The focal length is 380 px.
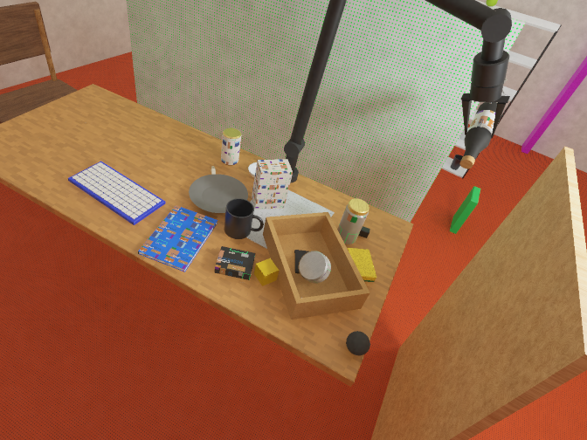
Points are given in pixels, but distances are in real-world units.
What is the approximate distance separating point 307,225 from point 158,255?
451 mm

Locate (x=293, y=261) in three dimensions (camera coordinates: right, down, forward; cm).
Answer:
(-0.1, 12.1, 111.6)

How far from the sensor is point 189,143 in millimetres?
1438

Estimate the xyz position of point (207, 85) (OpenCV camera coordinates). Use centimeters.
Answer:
(-39.1, -61.1, 169.6)

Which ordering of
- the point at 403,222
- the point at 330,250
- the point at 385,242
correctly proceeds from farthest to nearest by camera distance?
the point at 403,222
the point at 385,242
the point at 330,250

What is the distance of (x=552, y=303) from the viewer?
28.34 inches

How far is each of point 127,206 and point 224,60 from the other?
0.812 m

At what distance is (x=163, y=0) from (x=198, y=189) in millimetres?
892

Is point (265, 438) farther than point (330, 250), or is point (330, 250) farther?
point (265, 438)

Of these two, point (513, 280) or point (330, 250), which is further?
point (330, 250)

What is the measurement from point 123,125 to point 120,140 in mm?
103

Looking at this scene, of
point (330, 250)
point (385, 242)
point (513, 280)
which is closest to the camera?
point (513, 280)

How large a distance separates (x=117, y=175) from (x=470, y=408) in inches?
45.30

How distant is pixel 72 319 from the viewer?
155.0 centimetres

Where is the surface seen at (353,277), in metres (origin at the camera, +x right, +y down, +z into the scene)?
(0.158, 0.154, 1.045)

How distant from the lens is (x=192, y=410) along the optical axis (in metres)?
1.404

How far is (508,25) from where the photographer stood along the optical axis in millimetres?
824

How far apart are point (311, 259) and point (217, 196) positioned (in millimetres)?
404

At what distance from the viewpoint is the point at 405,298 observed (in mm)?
1996

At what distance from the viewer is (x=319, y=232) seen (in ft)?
4.008

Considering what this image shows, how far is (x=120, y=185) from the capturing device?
3.877 feet

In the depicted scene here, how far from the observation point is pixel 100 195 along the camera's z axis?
1.132 meters

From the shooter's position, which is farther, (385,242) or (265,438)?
(265,438)
